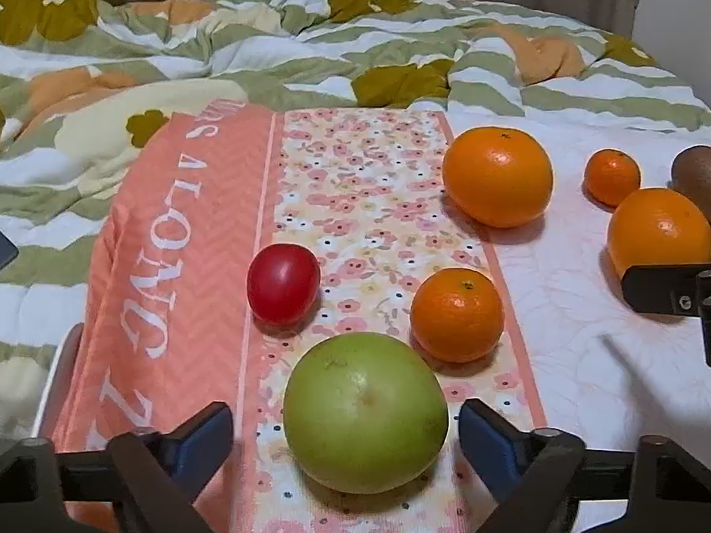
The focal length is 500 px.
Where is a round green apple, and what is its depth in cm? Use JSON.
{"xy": [366, 413], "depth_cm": 13.4}
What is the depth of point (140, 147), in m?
0.603
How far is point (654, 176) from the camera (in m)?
0.292
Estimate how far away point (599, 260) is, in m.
0.236
